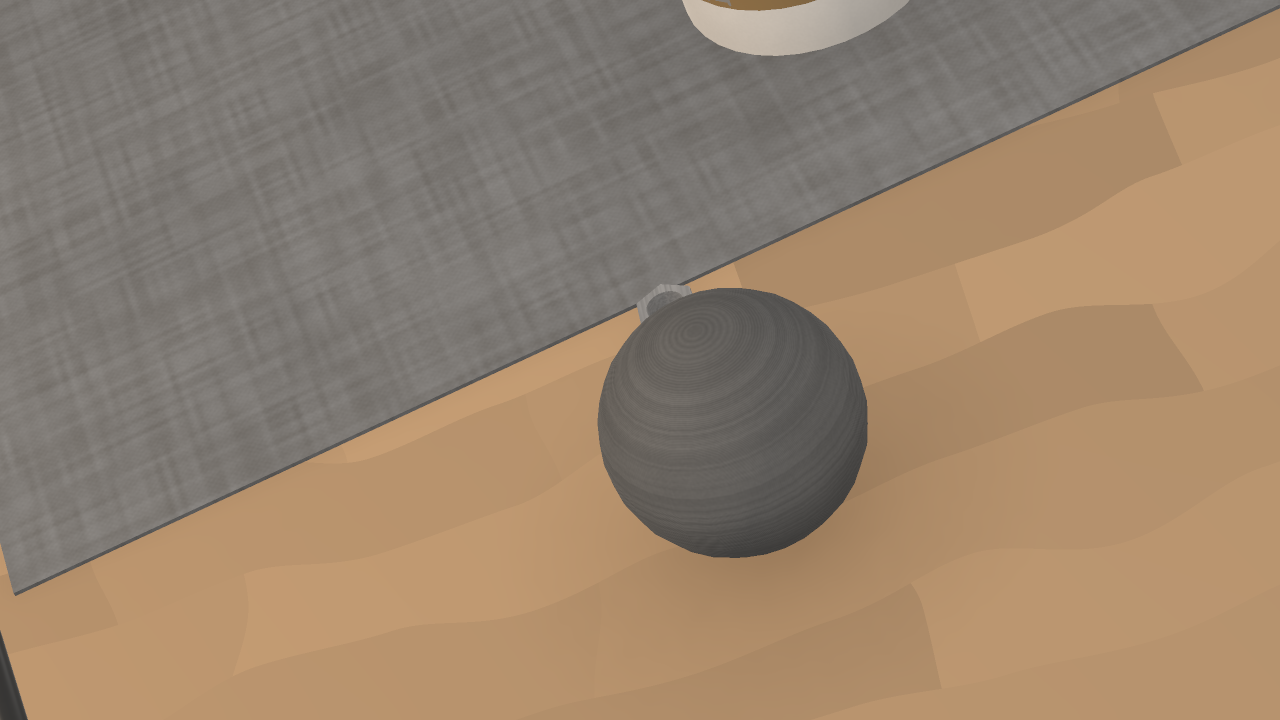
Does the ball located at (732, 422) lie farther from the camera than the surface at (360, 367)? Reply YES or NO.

NO

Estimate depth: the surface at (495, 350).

832 millimetres

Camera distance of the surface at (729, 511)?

731 millimetres

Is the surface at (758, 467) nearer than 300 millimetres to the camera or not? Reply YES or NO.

NO

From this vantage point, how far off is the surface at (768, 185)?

842 millimetres

